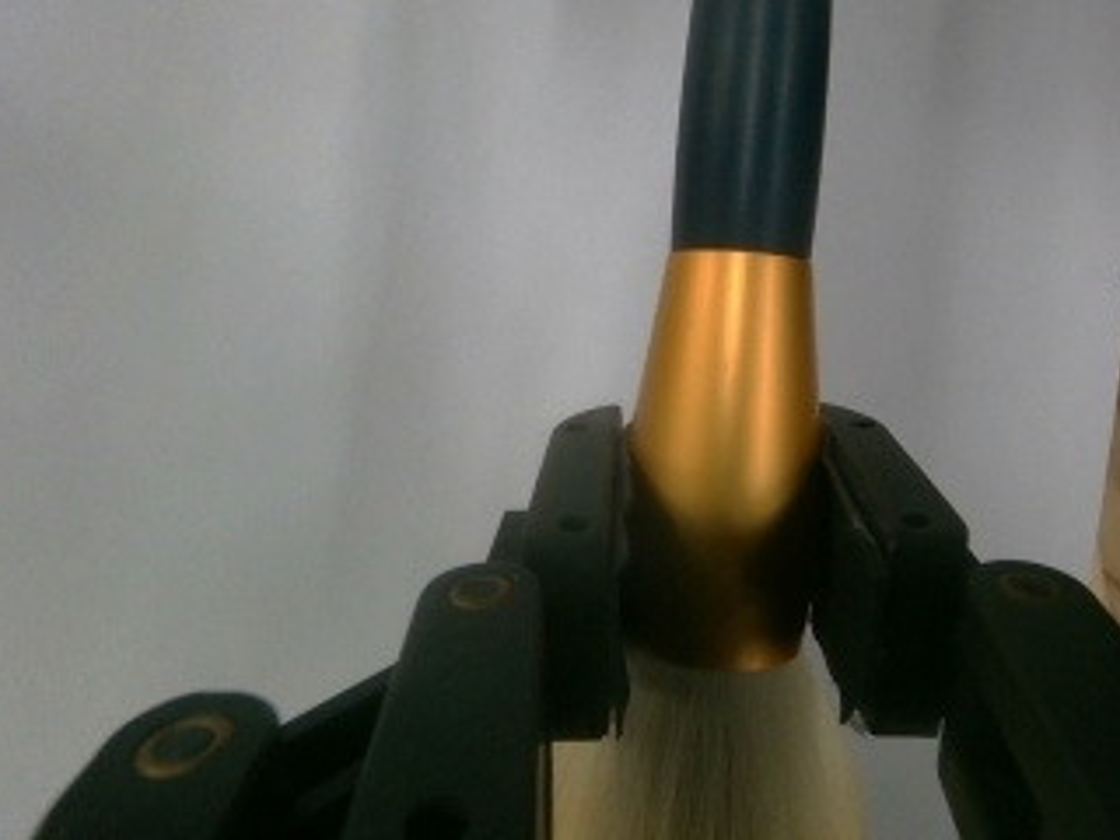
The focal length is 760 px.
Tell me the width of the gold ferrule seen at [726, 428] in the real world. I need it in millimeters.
19 mm
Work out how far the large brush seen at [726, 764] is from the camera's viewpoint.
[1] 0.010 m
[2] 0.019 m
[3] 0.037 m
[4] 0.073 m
4
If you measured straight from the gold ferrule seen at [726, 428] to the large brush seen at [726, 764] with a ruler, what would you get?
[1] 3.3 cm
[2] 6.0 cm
1
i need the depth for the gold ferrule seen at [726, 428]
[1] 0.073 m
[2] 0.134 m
1
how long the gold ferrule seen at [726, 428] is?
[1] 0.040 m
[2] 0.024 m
1
